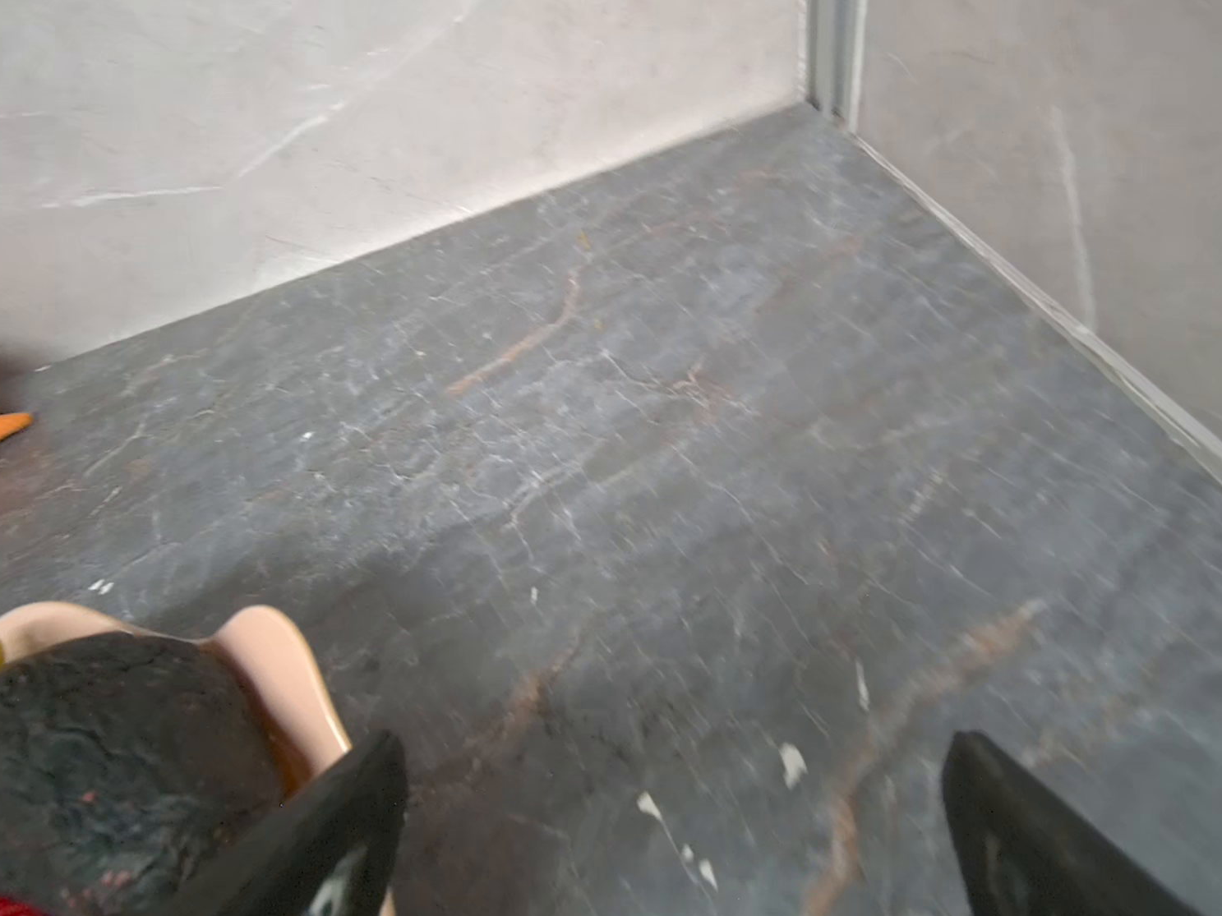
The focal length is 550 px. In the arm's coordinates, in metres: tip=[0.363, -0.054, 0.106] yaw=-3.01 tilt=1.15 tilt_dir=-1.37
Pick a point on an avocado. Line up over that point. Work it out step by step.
Avocado: pixel (94, 757)
Where the gripper would land: (738, 829)
Offset right in the image ≈ -0.144 m
Offset up in the image ≈ 0.006 m
Image right, in the arm's axes = (cos(yaw), sin(yaw)) = (cos(-3.01), sin(-3.01)) = (-0.991, -0.131)
Image up, in the arm's axes = (-sin(yaw), cos(yaw)) = (0.131, -0.991)
Move = offset right × image right + offset up × image up = -0.144 × (-0.991, -0.131) + 0.006 × (0.131, -0.991) = (0.143, 0.013) m
New position = tip + move = (0.363, -0.054) + (0.143, 0.013) = (0.506, -0.041) m
Length of the move = √(0.143² + 0.013²) = 0.144 m
Lined up before the move (within 0.02 m)? 0.144 ≥ 0.02, so no
